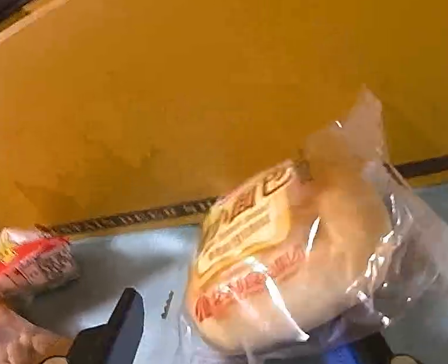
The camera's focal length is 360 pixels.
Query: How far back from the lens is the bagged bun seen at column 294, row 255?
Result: ~7.7 centimeters.
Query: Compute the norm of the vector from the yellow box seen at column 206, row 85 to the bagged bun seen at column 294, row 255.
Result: ~6.6 centimeters.
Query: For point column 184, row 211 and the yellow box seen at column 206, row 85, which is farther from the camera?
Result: Point column 184, row 211.
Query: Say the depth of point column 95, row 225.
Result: ~18.0 centimeters.
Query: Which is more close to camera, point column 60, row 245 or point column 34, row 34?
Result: Point column 34, row 34.
